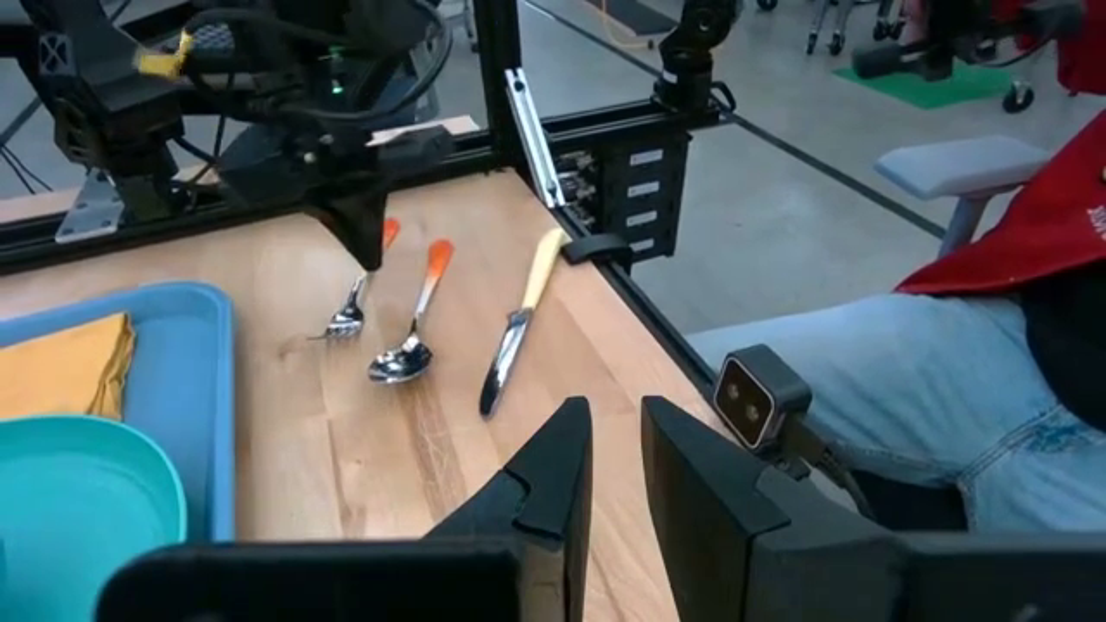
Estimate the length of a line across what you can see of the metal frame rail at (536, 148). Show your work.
Real span ≈ 15.0 cm
Opposite edges: (511, 69), (555, 208)
Span in the image = sqrt((555 - 511)^2 + (208 - 69)^2) = 146 px
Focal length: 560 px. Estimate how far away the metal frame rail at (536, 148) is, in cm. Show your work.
Distance from the camera = focal length * real span / span in the image = 560 * 15.0 / 146 = 57.5 cm
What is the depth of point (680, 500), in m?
0.08
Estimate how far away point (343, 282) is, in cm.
47.3
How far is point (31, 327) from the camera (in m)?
0.43
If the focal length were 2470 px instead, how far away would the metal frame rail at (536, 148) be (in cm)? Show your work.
Distance from the camera = focal length * real span / span in the image = 2470 * 15.0 / 146 = 253.8 cm
